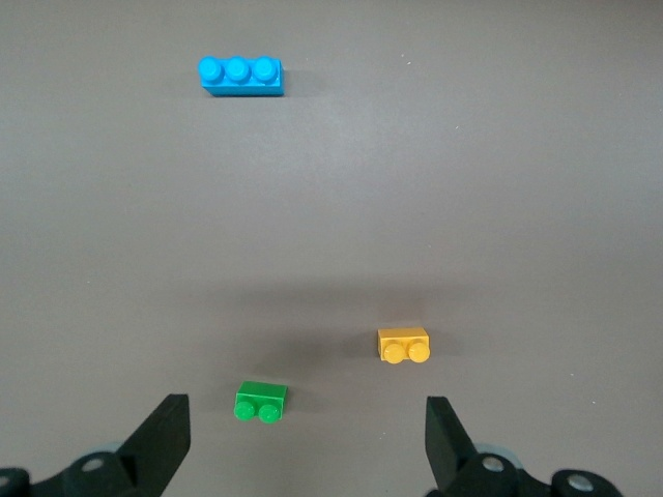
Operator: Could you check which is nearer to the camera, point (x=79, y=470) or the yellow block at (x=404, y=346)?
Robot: Point (x=79, y=470)
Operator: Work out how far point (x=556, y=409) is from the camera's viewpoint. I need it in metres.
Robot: Approximately 0.57 m
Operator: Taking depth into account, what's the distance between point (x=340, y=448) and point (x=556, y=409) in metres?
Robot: Approximately 0.31 m
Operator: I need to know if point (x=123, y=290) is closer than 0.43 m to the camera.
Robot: Nope
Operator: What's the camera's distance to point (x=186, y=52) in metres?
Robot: Approximately 0.50 m
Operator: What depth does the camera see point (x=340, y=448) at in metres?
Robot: Approximately 0.58 m
